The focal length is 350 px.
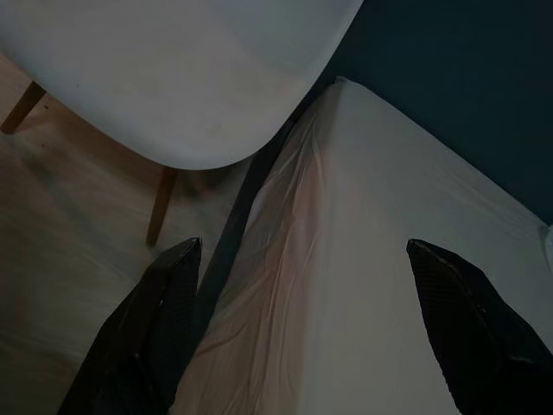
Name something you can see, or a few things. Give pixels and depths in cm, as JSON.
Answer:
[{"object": "chair seat", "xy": [174, 69], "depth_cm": 47.2}]

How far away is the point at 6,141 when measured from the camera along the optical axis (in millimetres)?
732

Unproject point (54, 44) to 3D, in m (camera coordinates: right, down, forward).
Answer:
(-0.255, -0.180, 0.397)

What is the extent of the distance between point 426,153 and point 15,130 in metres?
0.892

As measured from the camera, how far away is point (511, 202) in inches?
34.24

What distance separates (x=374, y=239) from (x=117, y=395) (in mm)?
470

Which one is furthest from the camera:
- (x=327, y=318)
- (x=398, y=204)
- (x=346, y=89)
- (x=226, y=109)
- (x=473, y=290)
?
(x=346, y=89)

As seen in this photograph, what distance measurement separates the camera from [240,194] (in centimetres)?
91.4

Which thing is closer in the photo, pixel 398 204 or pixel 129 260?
pixel 398 204

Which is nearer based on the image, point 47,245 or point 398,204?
point 398,204

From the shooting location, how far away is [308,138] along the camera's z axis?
638 mm

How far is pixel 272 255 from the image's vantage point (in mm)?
491

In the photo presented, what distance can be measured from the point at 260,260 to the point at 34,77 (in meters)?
0.362

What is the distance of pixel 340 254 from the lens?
0.449m

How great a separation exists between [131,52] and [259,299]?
362 mm

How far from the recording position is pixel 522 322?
73 mm

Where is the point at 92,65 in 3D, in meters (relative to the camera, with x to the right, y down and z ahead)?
(-0.219, -0.162, 0.411)

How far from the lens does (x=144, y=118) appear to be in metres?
0.419
